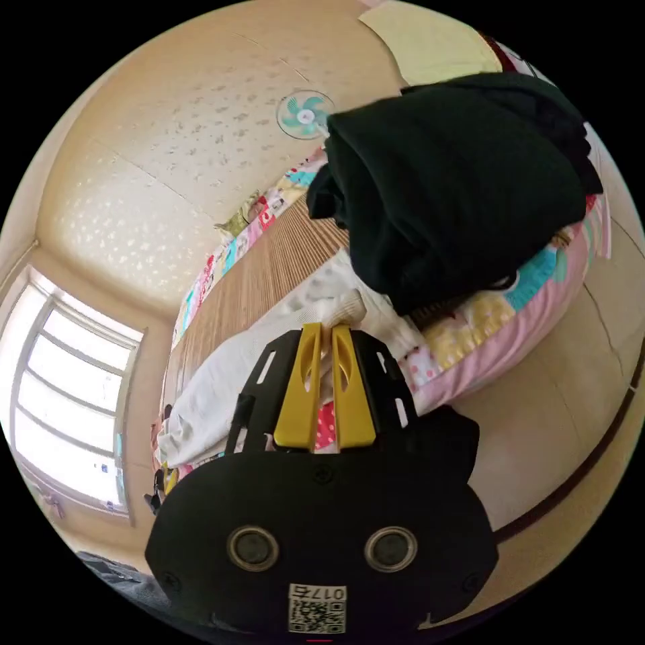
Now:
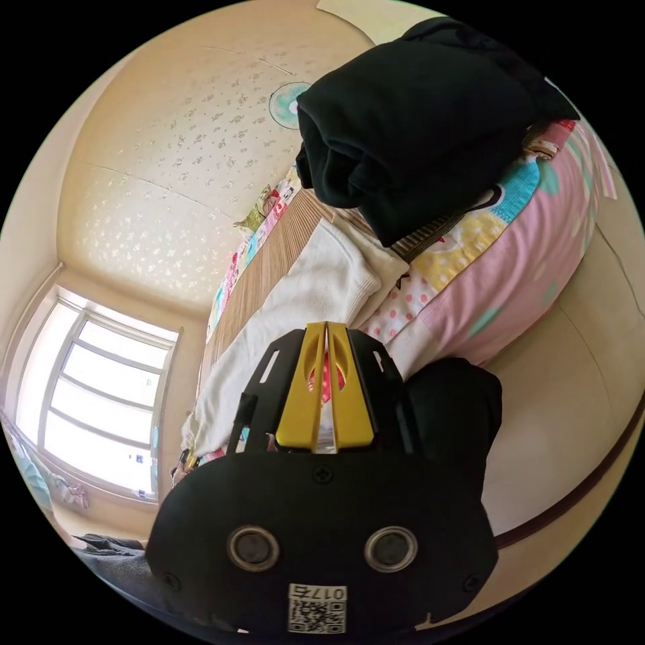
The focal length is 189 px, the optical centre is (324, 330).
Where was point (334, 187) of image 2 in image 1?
[384, 273]
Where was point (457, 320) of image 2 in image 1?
[454, 391]
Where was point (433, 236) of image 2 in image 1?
[444, 308]
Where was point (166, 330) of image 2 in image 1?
[131, 328]
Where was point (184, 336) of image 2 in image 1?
[148, 337]
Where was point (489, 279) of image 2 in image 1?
[488, 360]
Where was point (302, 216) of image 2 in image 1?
[294, 236]
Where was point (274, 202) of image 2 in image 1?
[260, 210]
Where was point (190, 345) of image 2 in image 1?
[154, 347]
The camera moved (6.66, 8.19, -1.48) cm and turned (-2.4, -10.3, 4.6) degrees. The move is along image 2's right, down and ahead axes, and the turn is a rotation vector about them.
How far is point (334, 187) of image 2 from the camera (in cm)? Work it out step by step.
Match in image 1: (384, 273)
Lens distortion: too large to triangulate
Estimated depth ~ 15.8 cm
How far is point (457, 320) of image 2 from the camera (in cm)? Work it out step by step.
Match in image 1: (454, 391)
Lens distortion: too large to triangulate
Estimated depth ~ 22.0 cm
